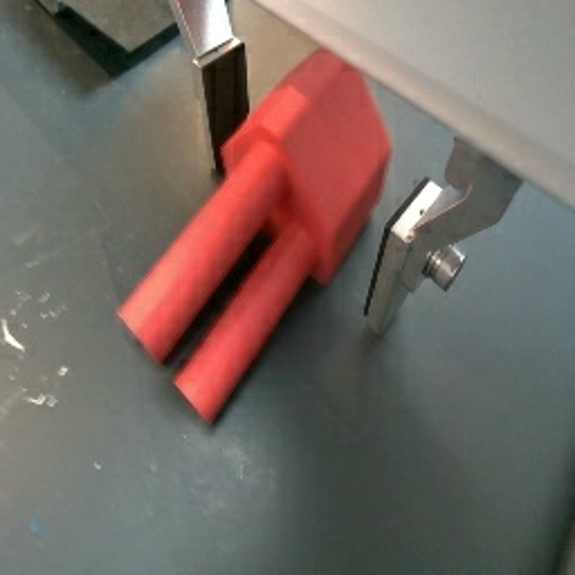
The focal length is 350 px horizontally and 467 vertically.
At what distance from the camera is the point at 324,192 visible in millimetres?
118

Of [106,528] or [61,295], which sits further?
[61,295]

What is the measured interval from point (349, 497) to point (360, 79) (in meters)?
0.107

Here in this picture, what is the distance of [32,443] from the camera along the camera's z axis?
118 mm

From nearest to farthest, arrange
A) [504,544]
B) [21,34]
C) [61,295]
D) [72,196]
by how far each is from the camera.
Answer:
1. [504,544]
2. [61,295]
3. [72,196]
4. [21,34]

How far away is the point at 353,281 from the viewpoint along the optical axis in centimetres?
14.5

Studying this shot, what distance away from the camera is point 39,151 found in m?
0.172

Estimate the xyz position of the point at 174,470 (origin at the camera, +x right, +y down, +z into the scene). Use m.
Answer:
(-0.036, 0.046, 0.116)

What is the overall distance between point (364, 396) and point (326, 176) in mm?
60

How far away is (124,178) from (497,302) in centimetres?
17.0

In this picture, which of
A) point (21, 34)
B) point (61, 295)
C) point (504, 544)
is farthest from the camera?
point (21, 34)

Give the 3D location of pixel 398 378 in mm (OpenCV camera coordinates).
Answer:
(44, 25, 130)

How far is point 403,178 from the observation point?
0.169 m

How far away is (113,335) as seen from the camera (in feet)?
0.441

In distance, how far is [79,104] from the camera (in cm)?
18.6

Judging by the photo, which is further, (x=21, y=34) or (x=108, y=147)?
(x=21, y=34)

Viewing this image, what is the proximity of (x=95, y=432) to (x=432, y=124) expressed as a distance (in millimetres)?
188

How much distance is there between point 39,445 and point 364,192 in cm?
13.2

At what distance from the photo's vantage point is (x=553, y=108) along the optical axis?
5.4 cm

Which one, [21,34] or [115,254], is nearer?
[115,254]

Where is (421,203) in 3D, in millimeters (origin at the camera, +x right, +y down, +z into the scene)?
(44, -20, 110)

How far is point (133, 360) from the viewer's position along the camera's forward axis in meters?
0.131
